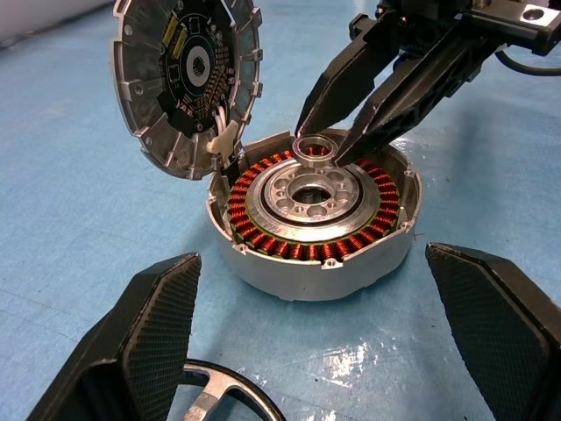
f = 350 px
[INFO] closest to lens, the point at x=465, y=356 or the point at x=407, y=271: the point at x=465, y=356
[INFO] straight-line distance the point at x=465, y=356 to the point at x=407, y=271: 7.3 centimetres
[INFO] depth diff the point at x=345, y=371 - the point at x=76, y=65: -24.2 centimetres
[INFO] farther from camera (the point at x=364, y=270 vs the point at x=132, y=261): the point at x=132, y=261
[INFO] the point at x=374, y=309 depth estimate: 14.5 centimetres
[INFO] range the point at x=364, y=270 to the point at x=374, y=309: 2.6 centimetres
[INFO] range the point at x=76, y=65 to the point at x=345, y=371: 41.6 centimetres
